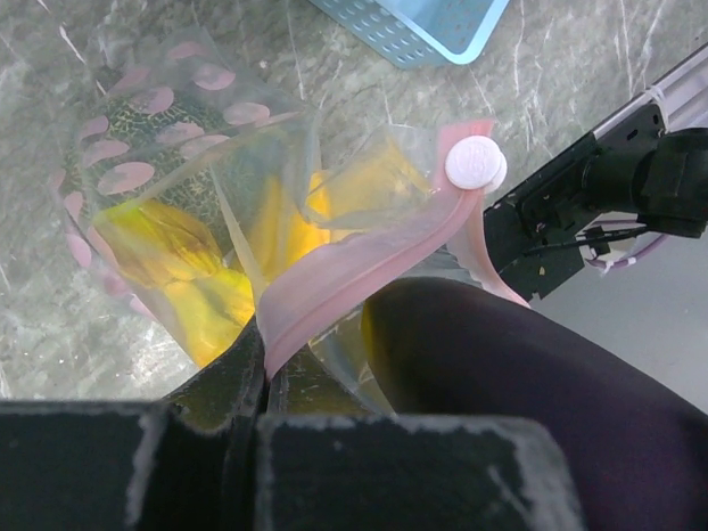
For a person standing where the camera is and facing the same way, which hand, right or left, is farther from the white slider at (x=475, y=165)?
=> left
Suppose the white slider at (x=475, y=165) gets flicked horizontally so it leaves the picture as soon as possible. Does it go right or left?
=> right
